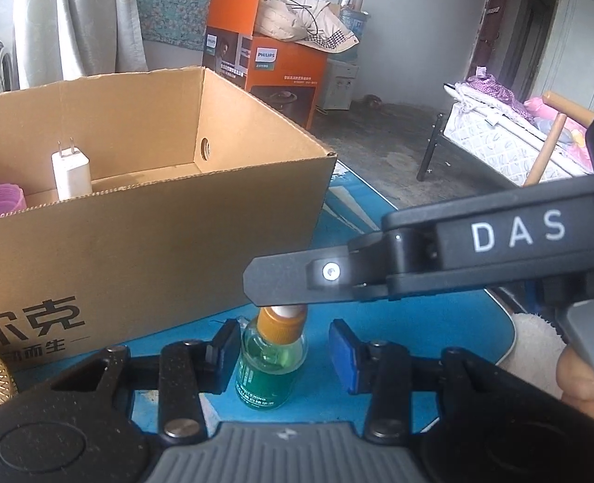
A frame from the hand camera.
Operator: Which is the closer of the two, the spot at pixel (496, 344) or the spot at pixel (368, 115)?
Robot: spot at pixel (496, 344)
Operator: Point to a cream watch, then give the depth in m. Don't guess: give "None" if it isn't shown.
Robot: None
Operator: At which pixel can you see a cardboard box, and how far away, in m? Don't guess: give "None" if it isn't shown.
Robot: (152, 226), 0.16 metres
